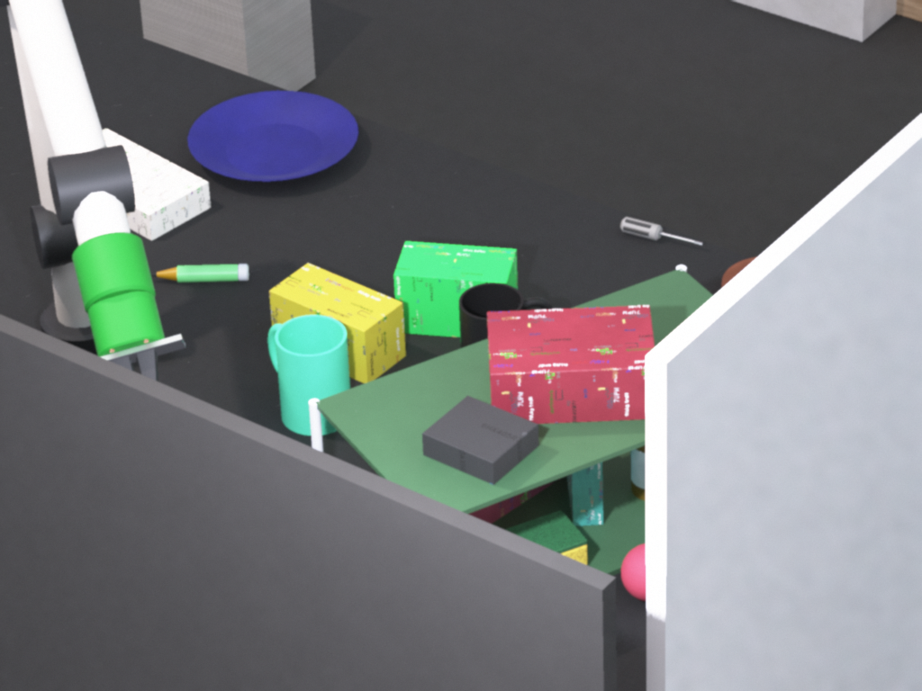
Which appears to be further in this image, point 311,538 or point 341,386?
point 341,386

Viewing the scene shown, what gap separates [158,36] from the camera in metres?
5.766

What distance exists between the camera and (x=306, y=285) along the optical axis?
11.859 feet

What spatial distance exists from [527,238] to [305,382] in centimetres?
43.4

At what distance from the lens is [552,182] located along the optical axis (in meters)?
5.554

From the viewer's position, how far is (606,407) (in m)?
3.255

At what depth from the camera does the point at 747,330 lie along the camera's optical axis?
9.416 feet

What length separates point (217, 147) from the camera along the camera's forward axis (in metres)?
3.969

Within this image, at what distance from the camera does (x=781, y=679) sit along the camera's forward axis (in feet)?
10.421

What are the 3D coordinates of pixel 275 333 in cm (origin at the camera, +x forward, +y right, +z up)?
(353.4, -19.6, 1.3)

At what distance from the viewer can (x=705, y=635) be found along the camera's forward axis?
300.3 cm

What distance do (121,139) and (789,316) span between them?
123.8cm

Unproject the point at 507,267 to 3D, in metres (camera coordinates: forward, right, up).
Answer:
(3.618, 0.050, 0.084)

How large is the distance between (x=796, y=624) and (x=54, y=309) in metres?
0.956

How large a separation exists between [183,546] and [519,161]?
254.7 cm

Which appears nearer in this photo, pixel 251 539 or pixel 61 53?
pixel 251 539

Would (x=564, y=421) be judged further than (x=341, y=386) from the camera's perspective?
No
